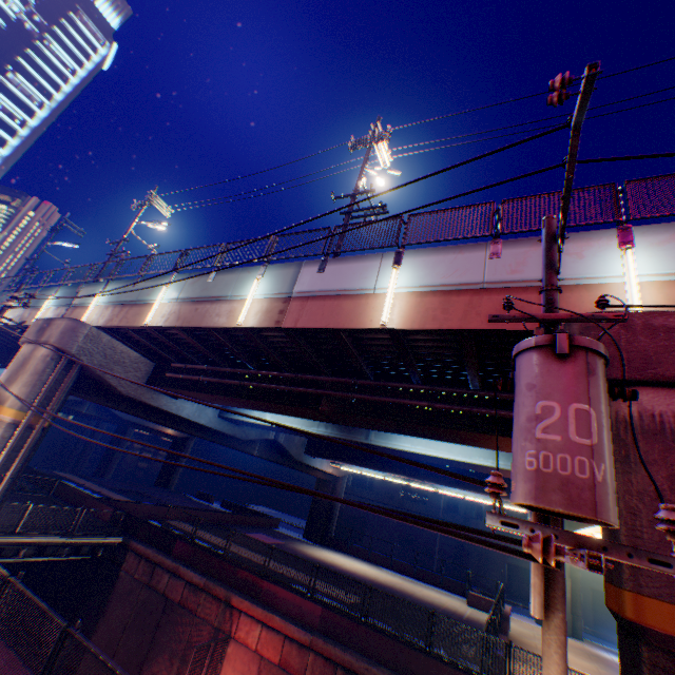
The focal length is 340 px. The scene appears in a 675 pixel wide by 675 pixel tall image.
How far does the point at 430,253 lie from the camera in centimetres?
920

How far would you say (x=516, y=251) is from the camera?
8.13 metres

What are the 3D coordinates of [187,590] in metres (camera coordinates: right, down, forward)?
(-7.28, 12.23, 16.34)

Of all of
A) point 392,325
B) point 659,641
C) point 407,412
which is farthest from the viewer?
point 407,412

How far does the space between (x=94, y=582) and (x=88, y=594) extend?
0.59m

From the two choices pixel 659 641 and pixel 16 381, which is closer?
pixel 659 641

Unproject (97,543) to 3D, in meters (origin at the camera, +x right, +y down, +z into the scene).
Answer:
(-13.00, 11.17, 18.28)

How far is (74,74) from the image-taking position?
4834cm

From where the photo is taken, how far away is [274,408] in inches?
571

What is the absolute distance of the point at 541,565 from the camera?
3391 millimetres

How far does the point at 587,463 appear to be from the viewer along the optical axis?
280cm

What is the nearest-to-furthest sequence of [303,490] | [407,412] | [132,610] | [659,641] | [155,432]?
[303,490]
[659,641]
[407,412]
[132,610]
[155,432]

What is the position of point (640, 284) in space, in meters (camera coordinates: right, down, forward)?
(5.99, -1.05, 6.66)

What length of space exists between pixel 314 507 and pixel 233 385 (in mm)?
28254

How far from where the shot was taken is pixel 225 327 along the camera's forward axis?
11492 millimetres

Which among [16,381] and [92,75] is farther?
[92,75]

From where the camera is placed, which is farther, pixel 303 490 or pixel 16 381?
pixel 16 381

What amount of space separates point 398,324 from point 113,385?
14.5m

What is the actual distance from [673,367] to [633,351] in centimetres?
51

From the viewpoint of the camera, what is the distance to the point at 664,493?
4586 millimetres

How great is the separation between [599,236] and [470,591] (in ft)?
97.0

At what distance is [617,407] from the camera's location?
5336mm

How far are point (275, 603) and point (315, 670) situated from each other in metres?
2.83
